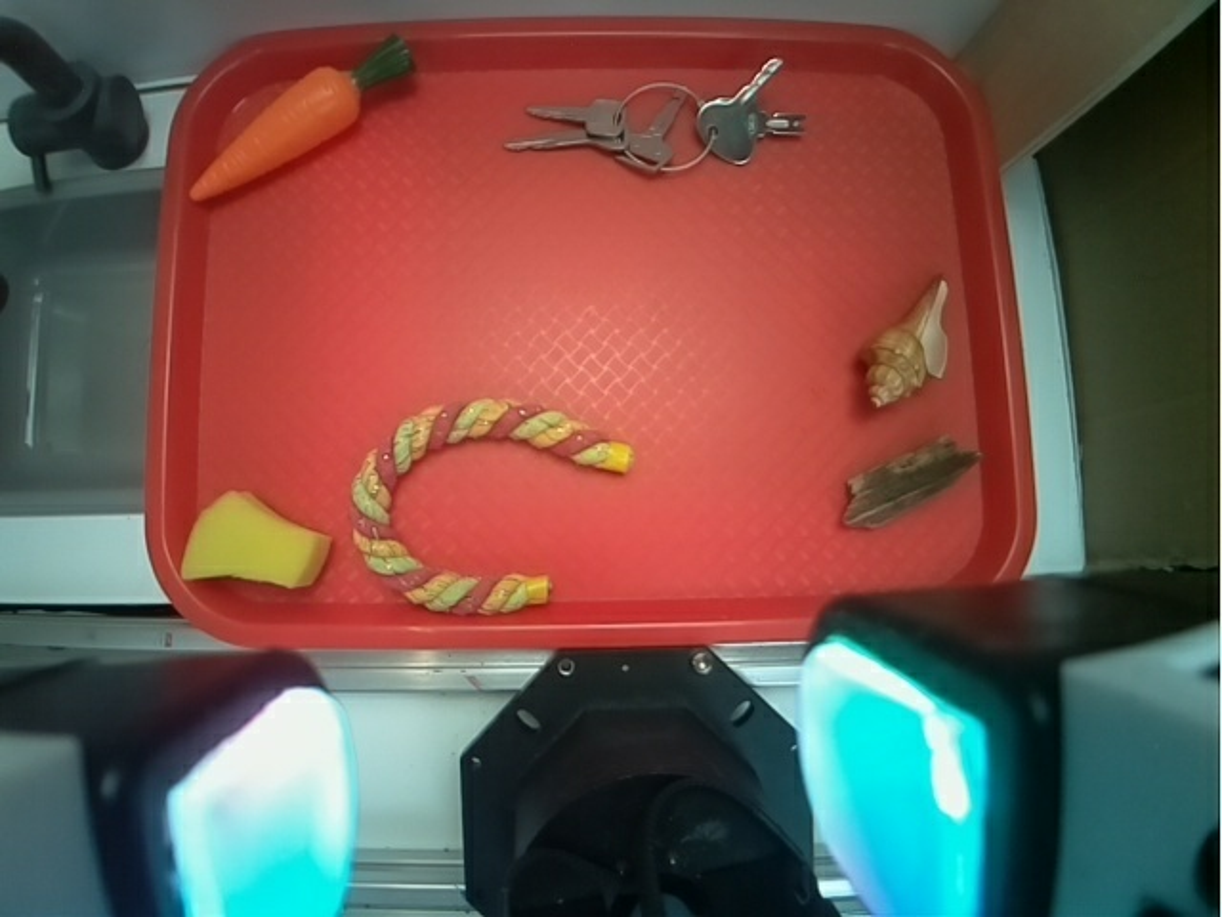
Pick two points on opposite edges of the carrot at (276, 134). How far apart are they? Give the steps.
Real size ≈ 12.9 cm
Edge pixels: (191, 189), (410, 49)
Size in the image = √((410 - 191)² + (189 - 49)²) = 260 px
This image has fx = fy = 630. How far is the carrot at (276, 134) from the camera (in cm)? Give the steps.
Depth = focal length · real size / size in the image = 630 · 12.9 / 260 = 31.3 cm
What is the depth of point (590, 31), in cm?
30.7
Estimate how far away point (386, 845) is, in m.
0.295
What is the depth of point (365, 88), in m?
0.306
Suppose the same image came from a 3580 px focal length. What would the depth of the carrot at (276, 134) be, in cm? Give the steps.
Depth = focal length · real size / size in the image = 3580 · 12.9 / 260 = 177.6 cm
